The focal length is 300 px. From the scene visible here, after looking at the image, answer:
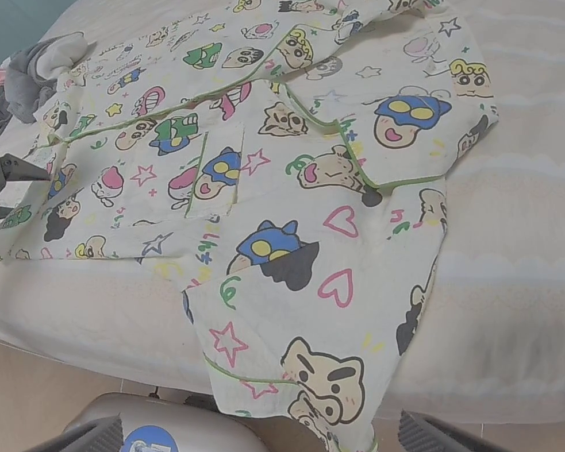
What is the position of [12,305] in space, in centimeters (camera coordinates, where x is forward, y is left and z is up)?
(25.5, 31.3, -8.2)

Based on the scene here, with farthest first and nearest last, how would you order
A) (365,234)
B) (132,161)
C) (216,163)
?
(132,161) > (216,163) > (365,234)

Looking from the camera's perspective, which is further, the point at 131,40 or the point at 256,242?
the point at 131,40

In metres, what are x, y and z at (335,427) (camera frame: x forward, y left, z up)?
(0.128, -0.029, -0.100)

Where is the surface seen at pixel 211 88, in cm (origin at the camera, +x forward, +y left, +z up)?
(29.5, 7.1, 14.4)

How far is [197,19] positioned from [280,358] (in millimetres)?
485

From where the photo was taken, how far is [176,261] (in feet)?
0.65

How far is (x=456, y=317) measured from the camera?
158 mm

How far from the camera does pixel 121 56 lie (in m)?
0.43

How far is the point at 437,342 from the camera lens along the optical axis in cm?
15.6

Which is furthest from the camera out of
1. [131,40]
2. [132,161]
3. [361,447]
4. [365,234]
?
[131,40]

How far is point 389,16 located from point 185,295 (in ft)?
1.08

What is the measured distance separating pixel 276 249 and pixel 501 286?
14.1cm

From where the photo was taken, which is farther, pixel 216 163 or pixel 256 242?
pixel 216 163

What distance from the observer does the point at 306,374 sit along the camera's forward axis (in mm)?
144

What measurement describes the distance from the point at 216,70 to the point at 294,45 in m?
0.09

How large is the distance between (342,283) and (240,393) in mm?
96

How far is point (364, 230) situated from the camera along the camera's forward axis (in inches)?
7.26

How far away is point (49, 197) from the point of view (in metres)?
0.30

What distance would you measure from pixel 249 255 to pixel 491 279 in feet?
0.50

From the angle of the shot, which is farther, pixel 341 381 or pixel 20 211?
pixel 20 211

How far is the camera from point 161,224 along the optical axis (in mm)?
223

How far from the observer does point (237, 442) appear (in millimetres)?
310
